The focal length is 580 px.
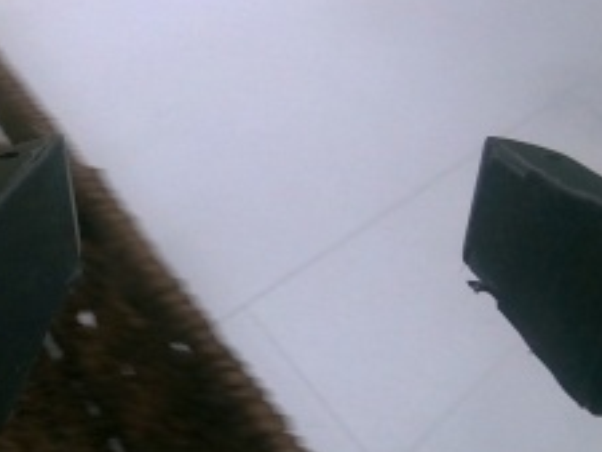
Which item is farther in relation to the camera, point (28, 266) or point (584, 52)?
point (584, 52)

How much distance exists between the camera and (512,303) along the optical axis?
103 mm

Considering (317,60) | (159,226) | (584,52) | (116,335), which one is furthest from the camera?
(584,52)

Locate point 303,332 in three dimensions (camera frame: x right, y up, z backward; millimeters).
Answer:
(0, -48, -263)

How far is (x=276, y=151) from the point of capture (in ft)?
1.064

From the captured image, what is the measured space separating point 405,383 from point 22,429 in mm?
160

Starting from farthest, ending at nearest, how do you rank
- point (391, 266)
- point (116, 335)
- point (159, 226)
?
point (391, 266), point (159, 226), point (116, 335)

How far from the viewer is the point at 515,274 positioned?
10.2 cm

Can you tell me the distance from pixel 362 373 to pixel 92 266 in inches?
5.71

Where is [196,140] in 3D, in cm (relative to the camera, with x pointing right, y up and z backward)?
(-5.8, 4.7, -31.3)

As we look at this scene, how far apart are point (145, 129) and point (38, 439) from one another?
0.552 feet

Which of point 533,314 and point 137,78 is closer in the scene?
point 533,314

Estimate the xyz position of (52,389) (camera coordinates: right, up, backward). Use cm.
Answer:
(-9.6, -6.3, -21.3)

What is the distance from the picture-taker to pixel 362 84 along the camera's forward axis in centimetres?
37.7

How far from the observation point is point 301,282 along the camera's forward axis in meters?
0.279

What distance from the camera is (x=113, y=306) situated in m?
0.154

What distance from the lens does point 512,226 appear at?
10.3 centimetres

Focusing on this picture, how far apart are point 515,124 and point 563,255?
1.076 feet

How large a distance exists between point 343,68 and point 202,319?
28.6 cm

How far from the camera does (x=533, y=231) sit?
0.320 feet

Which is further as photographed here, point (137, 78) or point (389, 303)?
point (137, 78)

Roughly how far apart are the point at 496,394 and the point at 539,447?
27 mm

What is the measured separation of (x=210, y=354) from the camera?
0.406ft
